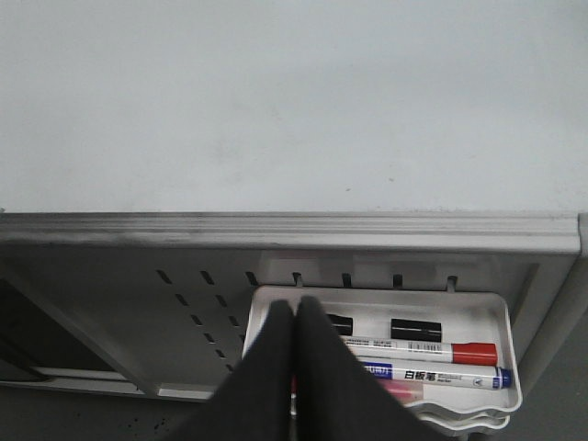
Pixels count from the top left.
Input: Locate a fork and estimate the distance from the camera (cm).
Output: The camera can't see the fork from here.
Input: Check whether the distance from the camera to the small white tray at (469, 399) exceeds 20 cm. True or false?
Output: True.
